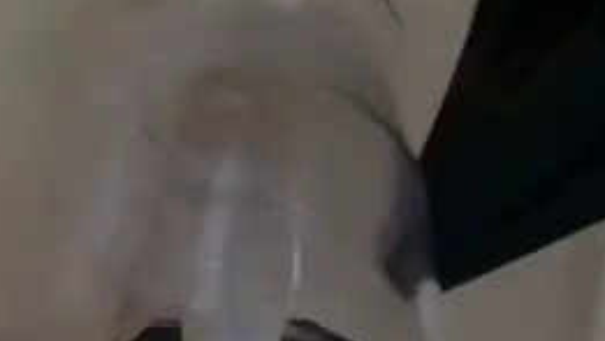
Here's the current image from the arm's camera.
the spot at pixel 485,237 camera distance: 146 mm
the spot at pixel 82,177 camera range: 172 mm
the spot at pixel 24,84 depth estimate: 170 mm
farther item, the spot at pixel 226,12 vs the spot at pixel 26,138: the spot at pixel 226,12
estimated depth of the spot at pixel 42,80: 172 mm
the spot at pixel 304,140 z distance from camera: 192 mm
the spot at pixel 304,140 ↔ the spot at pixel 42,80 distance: 66 mm
